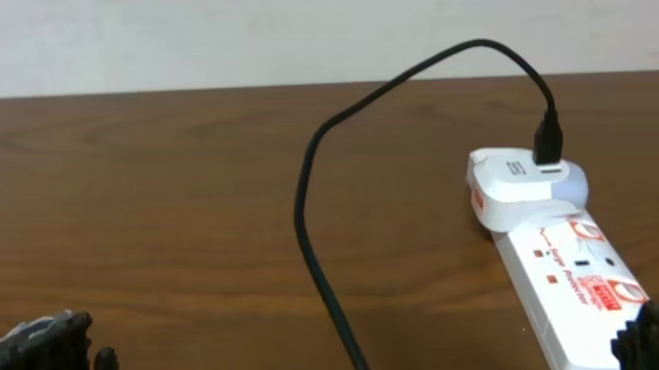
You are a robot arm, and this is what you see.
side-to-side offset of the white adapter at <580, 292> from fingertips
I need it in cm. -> 12.9 centimetres to the right.
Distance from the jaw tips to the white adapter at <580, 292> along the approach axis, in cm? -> 16.9 centimetres.
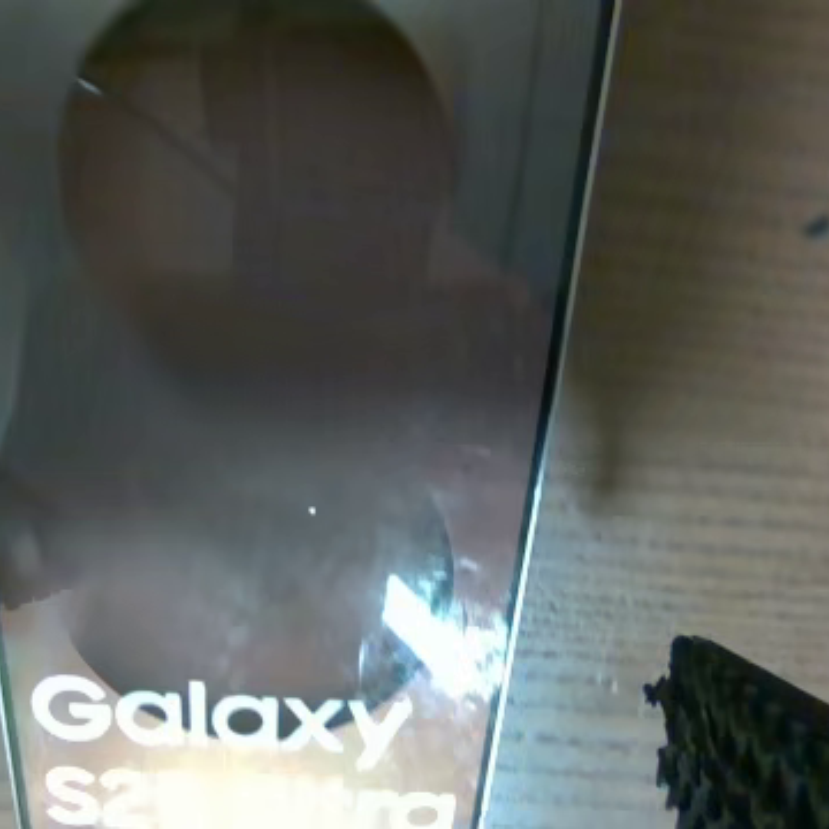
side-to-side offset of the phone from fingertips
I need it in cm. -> 0.5 centimetres to the left.
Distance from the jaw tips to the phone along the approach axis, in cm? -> 1.9 centimetres.
